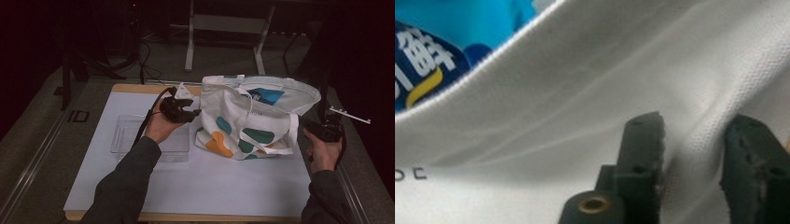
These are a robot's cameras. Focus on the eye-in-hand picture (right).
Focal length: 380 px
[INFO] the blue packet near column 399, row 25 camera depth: 197 millimeters
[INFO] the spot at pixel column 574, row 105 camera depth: 135 millimeters
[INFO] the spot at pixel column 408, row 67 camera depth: 206 millimeters
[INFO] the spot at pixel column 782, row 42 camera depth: 95 millimeters
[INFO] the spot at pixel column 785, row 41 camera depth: 94 millimeters
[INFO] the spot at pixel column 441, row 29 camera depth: 191 millimeters
